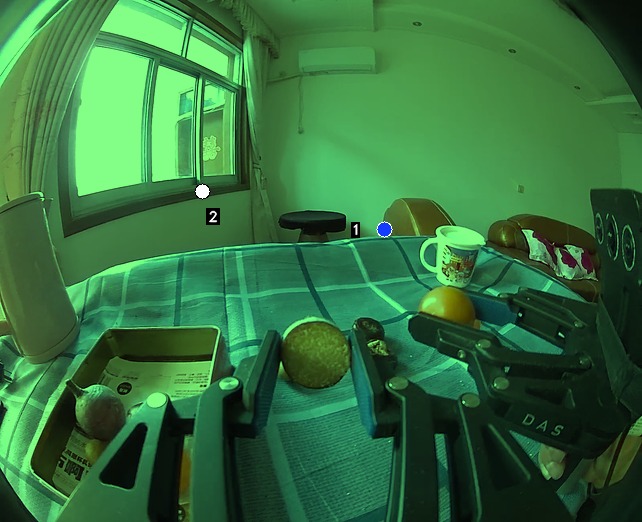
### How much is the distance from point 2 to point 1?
Around 1.54 metres.

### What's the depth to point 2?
Around 1.58 metres.

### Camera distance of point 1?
Around 2.11 metres.

